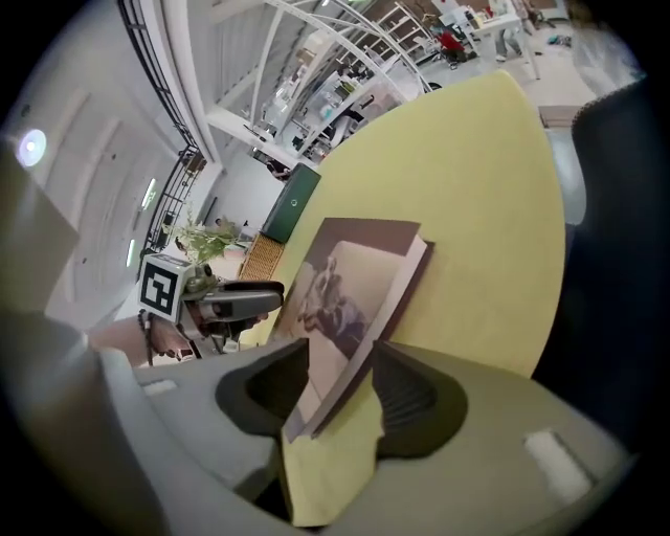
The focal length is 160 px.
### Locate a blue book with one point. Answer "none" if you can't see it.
none

### Pick the nearer of pixel column 463, row 235 and pixel column 201, row 329. Answer in a sentence.
Looking at pixel column 463, row 235 and pixel column 201, row 329, what sits nearer the lens is pixel column 463, row 235.

### From this vantage point, how far off is the brown book? Answer in a sentence. Answer "none" if you can't see it.
The z-distance from the camera to the brown book is 0.150 meters.

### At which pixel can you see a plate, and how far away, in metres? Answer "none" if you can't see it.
none

